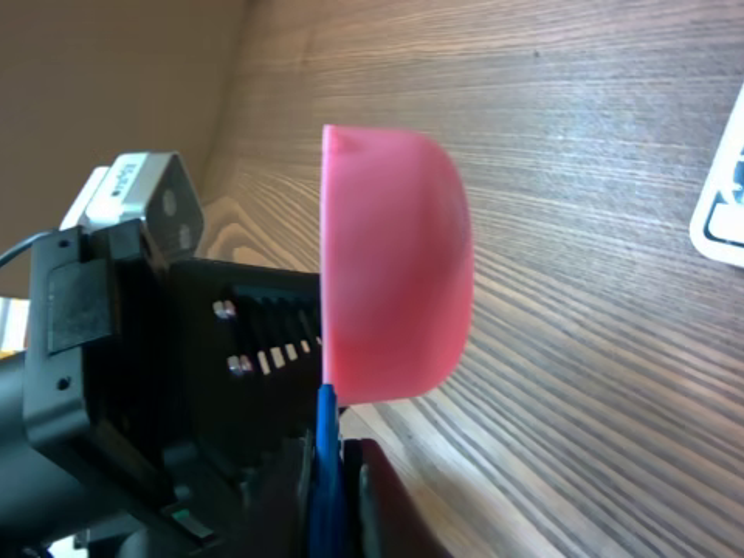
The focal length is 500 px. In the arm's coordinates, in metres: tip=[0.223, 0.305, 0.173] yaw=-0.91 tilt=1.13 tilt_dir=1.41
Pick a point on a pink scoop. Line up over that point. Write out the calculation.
Pink scoop: pixel (394, 208)
Going straight down, the gripper lands at: (716, 447)
Gap right in the picture ≈ 0.006 m, after correcting for the viewing angle (in raw pixels, the point is left of the landing spot)
Gap up in the picture ≈ 0.054 m
Picture right, in the arm's axes = (cos(yaw), sin(yaw)) = (cos(-0.91), sin(-0.91)) = (0.614, -0.790)
Picture up, in the arm's axes = (-sin(yaw), cos(yaw)) = (0.790, 0.614)
Move = gap right × picture right + gap up × picture up = 0.006 × (0.614, -0.790) + 0.054 × (0.790, 0.614) = (0.046, 0.028) m
Target = tip + move = (0.223, 0.305) + (0.046, 0.028) = (0.269, 0.333) m
Distance to move = √(0.046² + 0.028²) = 0.054 m
Already lined up (within 0.02 m)? 0.054 ≥ 0.02, so no
